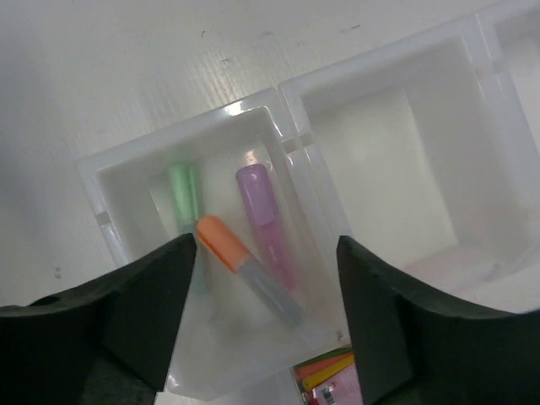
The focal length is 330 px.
What's the biggest dimension of the orange highlighter seen at (214,235) (mm)? Approx. 112 millimetres
Along its longest axis, how long is the stubby pink-capped tube seen at (251,177) (mm)? Approx. 96 millimetres
The orange highlighter seen at (214,235) and the green highlighter seen at (182,176): distance (mm)? Approx. 49 millimetres
What is the distance between the camera and the green highlighter seen at (182,176) (mm)? Approx. 242 millimetres
Would you mind estimating how wide the stubby pink-capped tube seen at (251,177) is (mm)? Approx. 21 millimetres
Compute the depth of the orange highlighter seen at (214,235) in camera coordinates. Measure in mm. Approx. 239 millimetres
